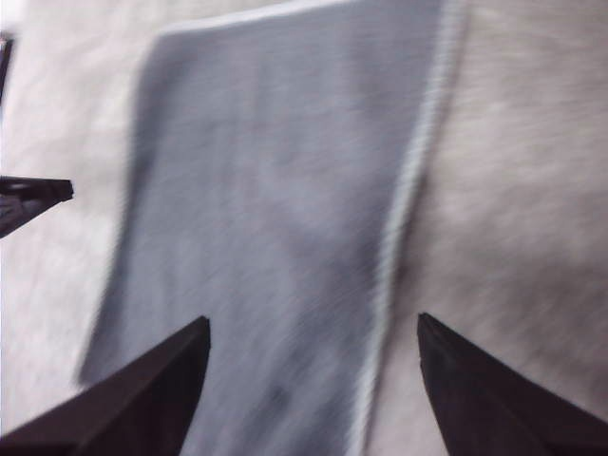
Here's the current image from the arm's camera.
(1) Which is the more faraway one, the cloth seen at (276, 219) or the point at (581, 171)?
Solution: The cloth seen at (276, 219).
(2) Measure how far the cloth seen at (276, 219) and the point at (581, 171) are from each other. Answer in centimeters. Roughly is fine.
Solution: Approximately 13 centimeters.
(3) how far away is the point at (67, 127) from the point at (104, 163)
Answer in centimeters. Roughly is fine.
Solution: Approximately 13 centimeters.
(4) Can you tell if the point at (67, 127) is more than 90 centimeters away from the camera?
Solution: No.
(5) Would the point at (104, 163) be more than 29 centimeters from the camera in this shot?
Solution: Yes.
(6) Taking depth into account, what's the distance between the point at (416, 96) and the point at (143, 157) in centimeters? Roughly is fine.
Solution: Approximately 23 centimeters.
